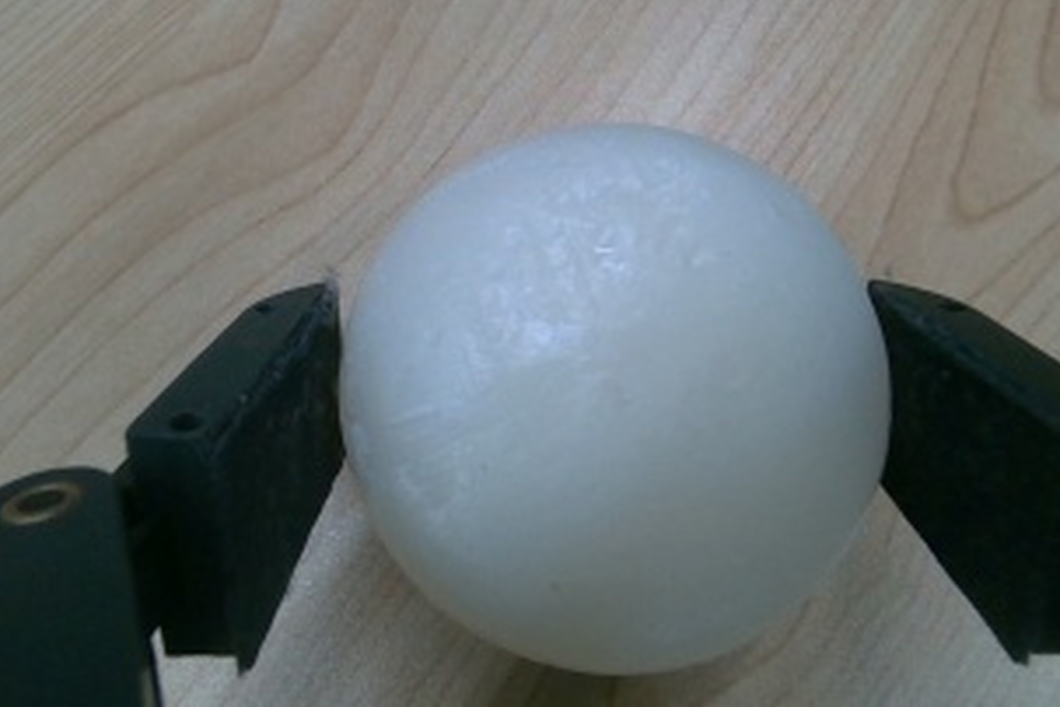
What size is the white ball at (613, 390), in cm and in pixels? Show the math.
True size ≈ 5.5 cm
Edges: (530, 140), (703, 658)
Size in the image = sqrt((703 - 530)^2 + (658 - 140)^2) = 546 px
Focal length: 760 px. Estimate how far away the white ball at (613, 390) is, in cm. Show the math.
Depth = focal length * true size / size in the image = 760 * 5.5 / 546 = 7.7 cm
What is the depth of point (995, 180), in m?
0.127
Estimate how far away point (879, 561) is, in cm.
11.0
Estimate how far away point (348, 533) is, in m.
0.114
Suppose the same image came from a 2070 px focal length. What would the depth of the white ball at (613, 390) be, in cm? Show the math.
Depth = focal length * true size / size in the image = 2070 * 5.5 / 546 = 20.9 cm
